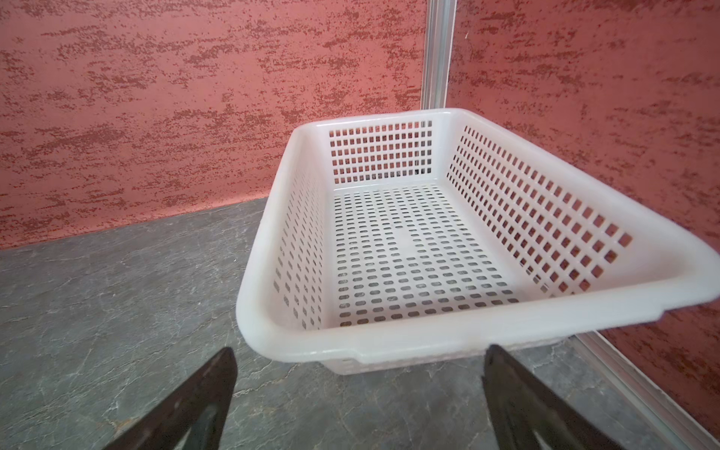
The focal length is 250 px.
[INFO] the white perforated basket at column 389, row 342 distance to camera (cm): 11.2
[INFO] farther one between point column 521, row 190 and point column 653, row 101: point column 521, row 190
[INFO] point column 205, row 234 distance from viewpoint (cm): 36.5
